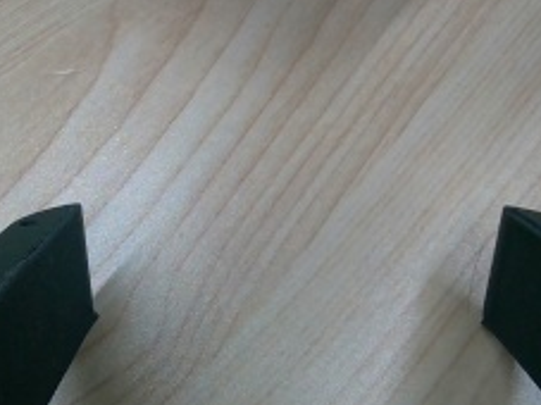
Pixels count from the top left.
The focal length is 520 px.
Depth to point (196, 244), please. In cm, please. It's 10.9cm away.
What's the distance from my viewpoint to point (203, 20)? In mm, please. Close to 140mm.
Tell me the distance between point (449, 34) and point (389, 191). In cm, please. It comes to 5.3cm.
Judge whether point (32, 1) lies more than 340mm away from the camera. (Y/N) N
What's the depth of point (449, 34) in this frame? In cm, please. Roughly 14.2cm.
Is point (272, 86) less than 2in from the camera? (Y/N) N
